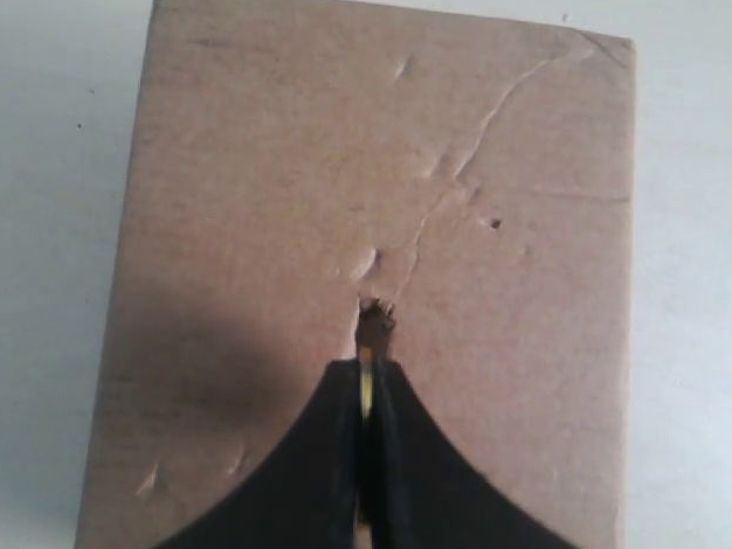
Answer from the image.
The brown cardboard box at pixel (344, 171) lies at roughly 15 cm from the camera.
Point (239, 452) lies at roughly 14 cm from the camera.
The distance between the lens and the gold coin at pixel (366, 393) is 10 cm.
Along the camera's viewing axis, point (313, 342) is 15 cm out.
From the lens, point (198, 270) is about 14 cm away.
